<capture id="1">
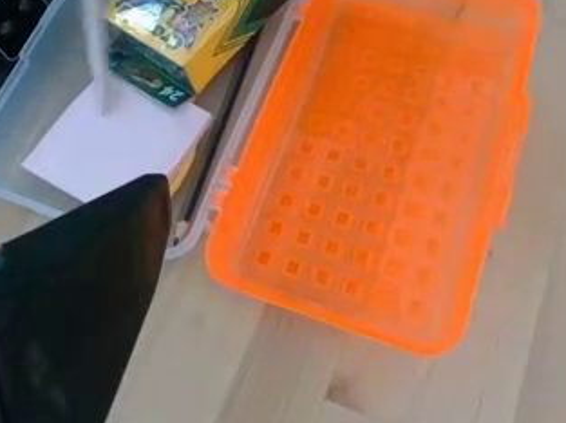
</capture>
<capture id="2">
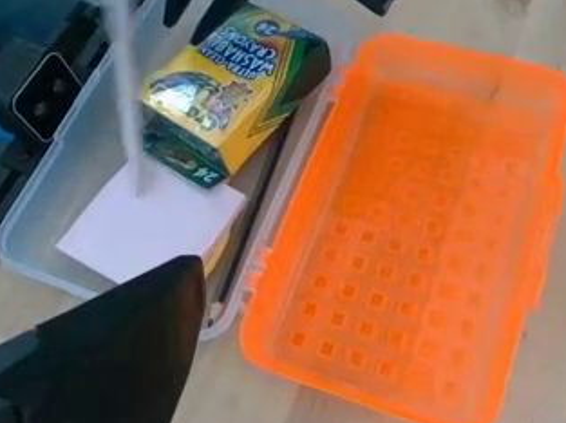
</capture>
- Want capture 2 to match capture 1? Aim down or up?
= down
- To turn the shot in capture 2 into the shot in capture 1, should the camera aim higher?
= no
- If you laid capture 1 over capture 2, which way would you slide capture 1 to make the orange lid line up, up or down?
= down
